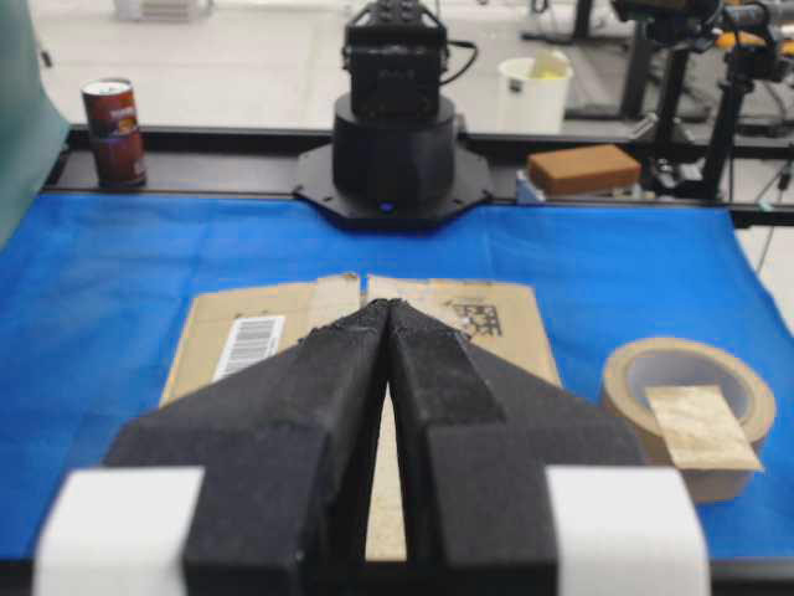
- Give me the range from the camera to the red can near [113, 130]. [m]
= 0.845
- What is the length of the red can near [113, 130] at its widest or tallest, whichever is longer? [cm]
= 11.7
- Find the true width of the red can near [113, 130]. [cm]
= 5.2
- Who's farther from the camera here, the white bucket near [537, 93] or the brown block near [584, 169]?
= white bucket
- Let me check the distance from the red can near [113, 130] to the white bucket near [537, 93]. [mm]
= 2188
